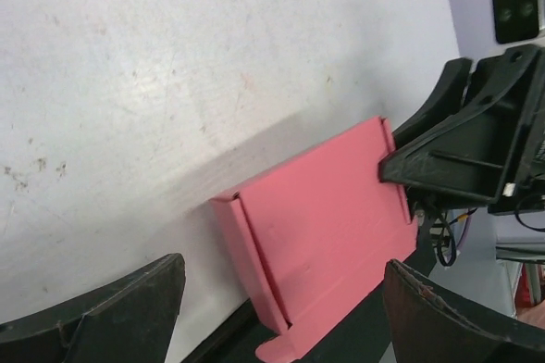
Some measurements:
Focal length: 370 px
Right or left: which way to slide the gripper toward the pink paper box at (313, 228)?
right
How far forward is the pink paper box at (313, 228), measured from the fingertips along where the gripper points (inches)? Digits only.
1.7
